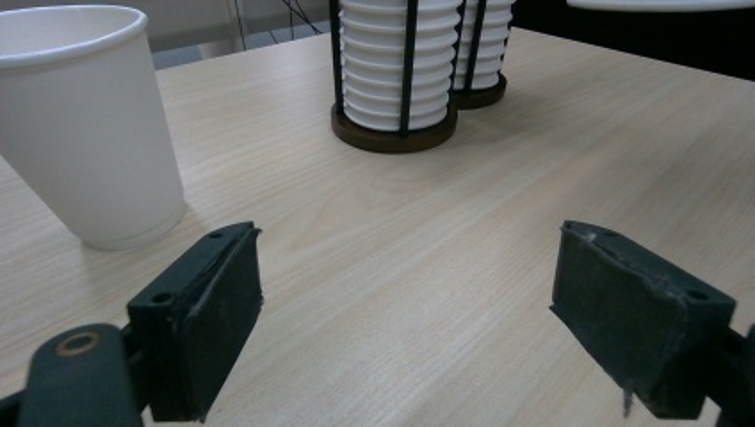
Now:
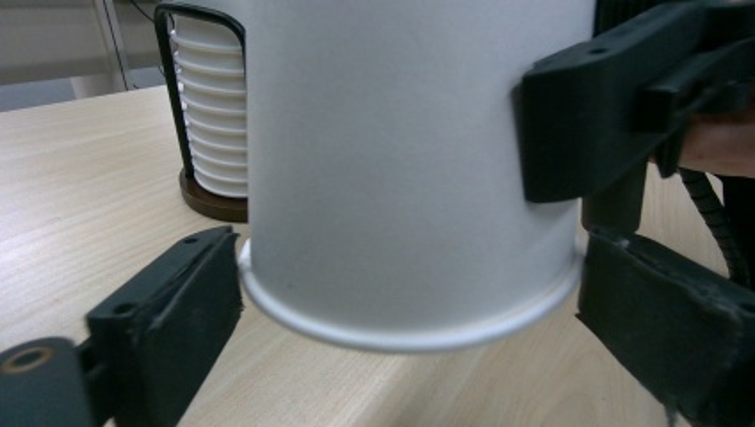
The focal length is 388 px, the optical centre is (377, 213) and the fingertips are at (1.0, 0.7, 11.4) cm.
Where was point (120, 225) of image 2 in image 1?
[281, 154]
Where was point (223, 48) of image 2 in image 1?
out of view
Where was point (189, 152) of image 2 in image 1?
[341, 90]
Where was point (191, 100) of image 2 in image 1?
[351, 39]
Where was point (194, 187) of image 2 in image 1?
[345, 122]
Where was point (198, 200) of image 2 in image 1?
[351, 132]
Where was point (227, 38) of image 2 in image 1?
out of view
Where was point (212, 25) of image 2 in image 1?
out of view
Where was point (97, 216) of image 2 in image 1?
[259, 147]
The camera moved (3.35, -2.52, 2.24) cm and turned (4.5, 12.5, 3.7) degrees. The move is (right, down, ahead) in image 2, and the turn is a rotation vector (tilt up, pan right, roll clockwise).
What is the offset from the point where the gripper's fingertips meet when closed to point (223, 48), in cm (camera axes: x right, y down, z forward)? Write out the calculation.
Same point in image 1: out of view, so can't triangulate
Depth ≈ 21.2 cm
Right of the camera = (x - centre x) · depth / focal length = (223 - 377) · 21.2 / 388 = -8.4 cm
Down from the camera = (y - centre y) · depth / focal length = (48 - 213) · 21.2 / 388 = -9.0 cm
From the fingertips = (right, down, depth) - fingertips = (-8.4, -9.0, 21.2) - (1.0, 0.7, 11.4) = (-9.4, -9.7, 9.8) cm
Between the fingers? no
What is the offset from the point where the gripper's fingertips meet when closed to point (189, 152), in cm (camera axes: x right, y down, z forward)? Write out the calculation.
Same point in image 1: (341, 90)
Lens distortion: small
With the camera's turn undone = (341, 90) rotated by (-4.5, -12.5, -3.7) degrees = (247, 123)
Disparity in x = 247 - 189 = 58 px
Pixels from centre = 247 - 377 = -130 px
Depth = (focal length · move right - pixels from centre · move ahead) / disparity = (388 · 3.35 - (-130) · 2.24) / 58 = (1299.8 - (-291.2)) / 58 = 1591 / 58 = 27.4 cm
Right of the camera ≈ -13.4 cm
Down from the camera ≈ -4.4 cm
From the fingertips = (right, down, depth) - fingertips = (-13.4, -4.4, 27.4) - (1.0, 0.7, 11.4) = (-14.4, -5.1, 16.0) cm
Between the fingers? no
